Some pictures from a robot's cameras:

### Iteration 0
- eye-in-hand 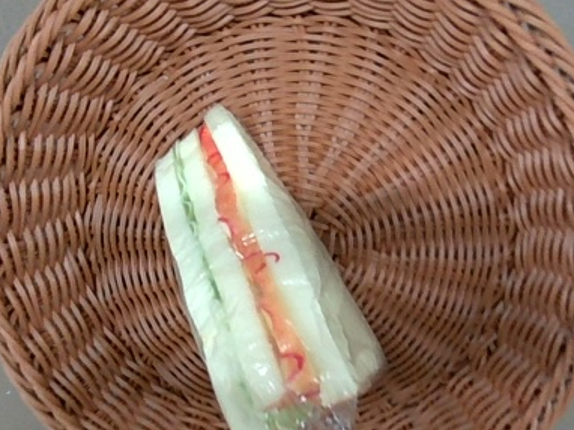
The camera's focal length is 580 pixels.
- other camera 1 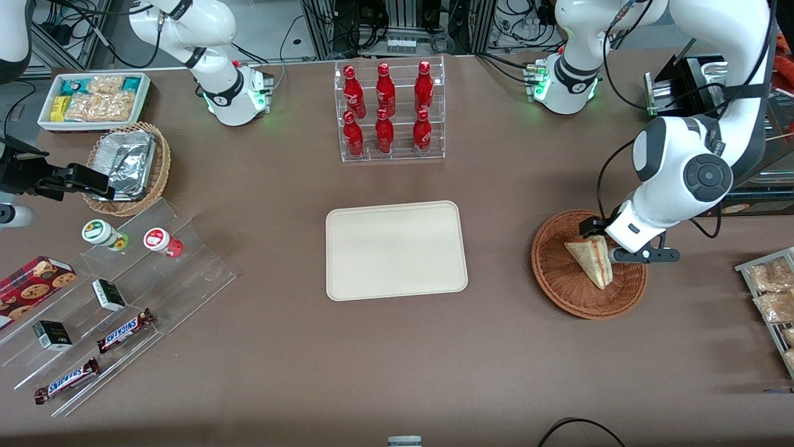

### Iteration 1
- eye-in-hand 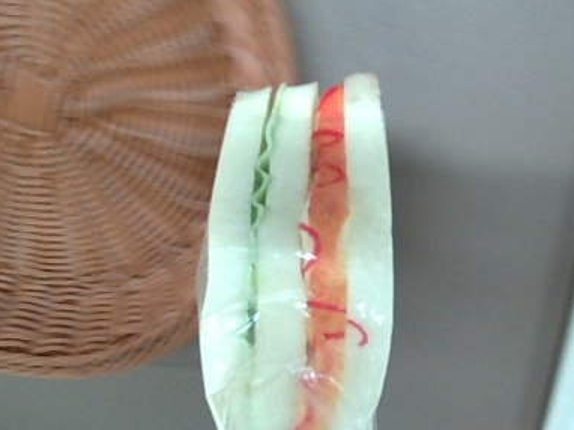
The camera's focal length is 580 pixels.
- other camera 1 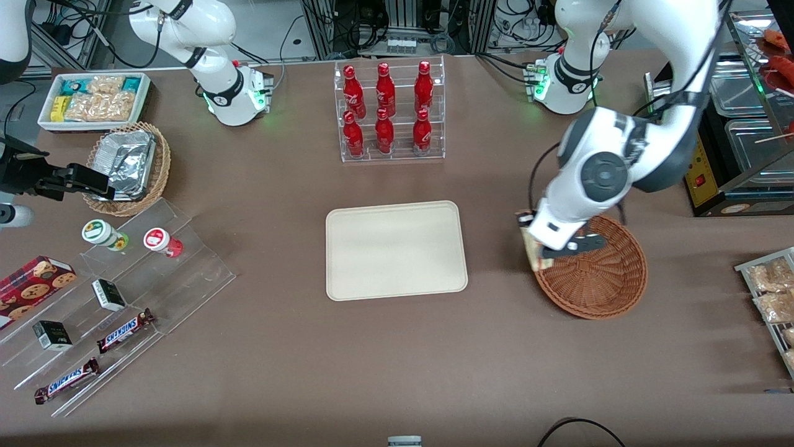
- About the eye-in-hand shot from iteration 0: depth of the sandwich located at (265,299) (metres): 0.212
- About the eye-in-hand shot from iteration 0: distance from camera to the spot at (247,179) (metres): 0.241
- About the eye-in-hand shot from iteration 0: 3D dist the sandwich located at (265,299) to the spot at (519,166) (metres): 0.144
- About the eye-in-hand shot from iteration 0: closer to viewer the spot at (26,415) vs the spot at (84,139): spot at (84,139)
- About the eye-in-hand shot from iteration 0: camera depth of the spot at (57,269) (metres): 0.301
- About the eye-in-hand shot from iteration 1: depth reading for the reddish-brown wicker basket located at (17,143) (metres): 0.346
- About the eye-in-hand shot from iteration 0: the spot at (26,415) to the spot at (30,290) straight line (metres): 0.105
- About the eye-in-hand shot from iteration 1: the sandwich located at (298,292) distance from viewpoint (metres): 0.143
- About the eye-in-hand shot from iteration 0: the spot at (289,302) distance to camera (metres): 0.209
